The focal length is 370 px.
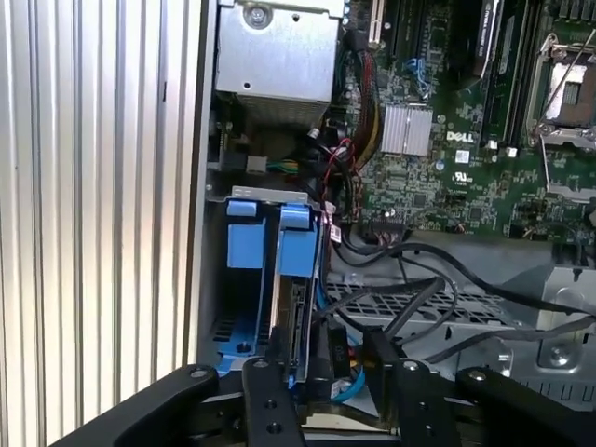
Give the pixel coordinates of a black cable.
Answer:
[427, 291]

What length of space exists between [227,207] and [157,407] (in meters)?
0.13

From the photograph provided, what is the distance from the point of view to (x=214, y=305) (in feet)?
0.93

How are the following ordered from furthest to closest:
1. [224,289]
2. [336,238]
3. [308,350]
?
[224,289]
[336,238]
[308,350]

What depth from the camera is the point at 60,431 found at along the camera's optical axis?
389mm

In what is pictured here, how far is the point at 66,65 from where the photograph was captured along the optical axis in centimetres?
34.2

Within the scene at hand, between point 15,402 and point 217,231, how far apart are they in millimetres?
335

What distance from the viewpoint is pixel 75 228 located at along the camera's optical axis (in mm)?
365

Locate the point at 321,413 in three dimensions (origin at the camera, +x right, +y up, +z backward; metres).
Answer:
(0.014, -0.107, -0.214)

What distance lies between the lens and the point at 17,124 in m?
0.35

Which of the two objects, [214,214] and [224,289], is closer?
[214,214]

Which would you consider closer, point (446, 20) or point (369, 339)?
point (369, 339)

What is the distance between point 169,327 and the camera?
0.38m

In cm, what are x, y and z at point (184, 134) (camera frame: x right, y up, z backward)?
(-11.0, 9.2, -35.9)

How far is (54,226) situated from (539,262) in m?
0.50

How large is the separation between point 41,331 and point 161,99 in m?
0.27

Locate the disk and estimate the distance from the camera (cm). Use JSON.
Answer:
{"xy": [295, 322], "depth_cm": 22.5}

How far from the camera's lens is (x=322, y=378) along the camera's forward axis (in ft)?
0.76

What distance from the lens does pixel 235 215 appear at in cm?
21.6
